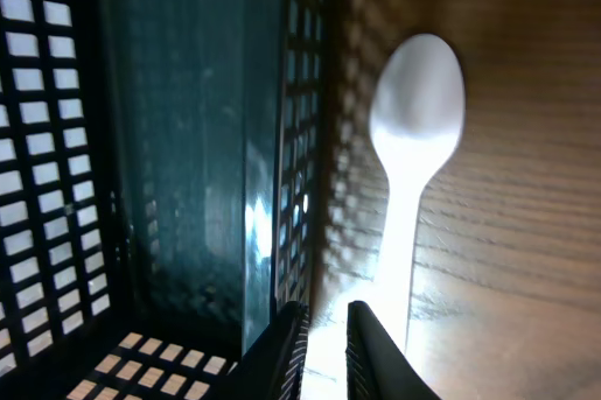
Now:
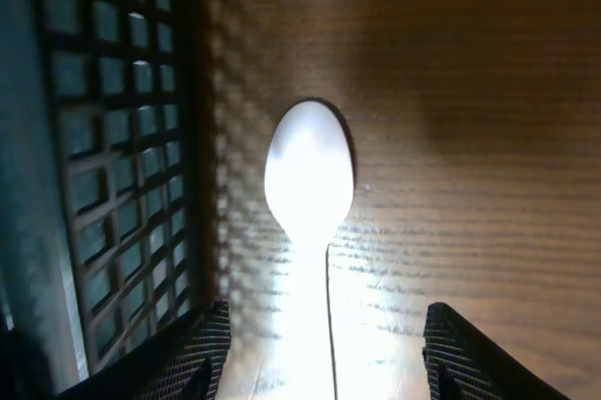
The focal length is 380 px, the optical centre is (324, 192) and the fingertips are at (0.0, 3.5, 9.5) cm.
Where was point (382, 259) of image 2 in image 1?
[476, 207]
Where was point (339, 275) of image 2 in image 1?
[429, 219]
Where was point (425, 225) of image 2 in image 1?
[528, 176]
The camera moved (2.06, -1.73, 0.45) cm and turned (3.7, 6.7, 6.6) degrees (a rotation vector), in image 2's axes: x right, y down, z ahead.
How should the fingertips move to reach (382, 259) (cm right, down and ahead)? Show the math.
Same point in image 1: (476, 207)
Lens distortion: small
With the camera's turn undone = (476, 207) rotated by (-3.7, -6.7, -6.6) degrees = (429, 216)
Parallax in x = 429 - 382 = 47 px
Pixels from centre = 429 - 324 = 105 px
Depth = (focal length * move right - pixels from centre * move ahead) / parallax = (380 * 2.06 - 105 * 0.45) / 47 = (782.8 - 47.25) / 47 = 735.55 / 47 = 15.6 cm
Right of the camera = (x - centre x) * depth / focal length = (382 - 324) * 15.6 / 380 = 2.4 cm
Down from the camera = (y - centre y) * depth / focal length = (259 - 192) * 15.6 / 380 = 2.8 cm
Offset = (right, down, depth) - fingertips = (2.4, 2.8, 15.6) - (0.0, 3.5, 9.5) = (2.4, -0.7, 6.1) cm
Between the fingers? no
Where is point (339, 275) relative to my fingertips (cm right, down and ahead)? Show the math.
Same point in image 1: (429, 219)
Lens distortion: small
With the camera's turn undone = (429, 219) rotated by (-3.7, -6.7, -6.6) degrees = (387, 233)
Parallax in x = 387 - 339 = 48 px
Pixels from centre = 387 - 324 = 63 px
Depth = (focal length * move right - pixels from centre * move ahead) / parallax = (380 * 2.06 - 63 * 0.45) / 48 = (782.8 - 28.35) / 48 = 754.45 / 48 = 15.7 cm
Right of the camera = (x - centre x) * depth / focal length = (339 - 324) * 15.7 / 380 = 0.6 cm
Down from the camera = (y - centre y) * depth / focal length = (275 - 192) * 15.7 / 380 = 3.4 cm
Offset = (right, down, depth) - fingertips = (0.6, 3.4, 15.7) - (0.0, 3.5, 9.5) = (0.6, -0.1, 6.2) cm
Between the fingers? no
